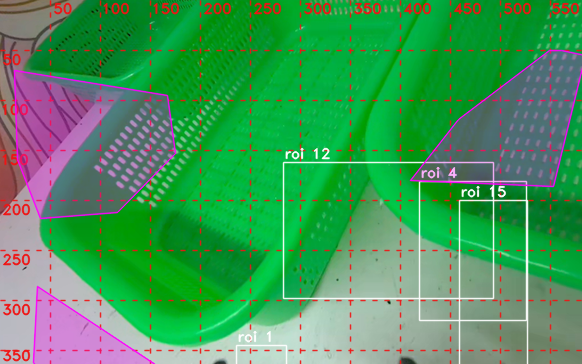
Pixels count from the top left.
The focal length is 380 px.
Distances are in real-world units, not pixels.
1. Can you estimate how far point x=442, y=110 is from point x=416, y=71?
35 mm
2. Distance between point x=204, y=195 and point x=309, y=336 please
182 mm
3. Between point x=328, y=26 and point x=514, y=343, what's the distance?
359 mm
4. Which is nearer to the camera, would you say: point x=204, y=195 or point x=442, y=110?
point x=442, y=110
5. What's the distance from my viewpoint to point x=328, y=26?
448 mm
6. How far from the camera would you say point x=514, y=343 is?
210 mm
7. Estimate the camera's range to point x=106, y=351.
348 mm
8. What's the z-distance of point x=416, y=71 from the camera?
223 mm
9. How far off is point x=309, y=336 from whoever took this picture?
268 mm
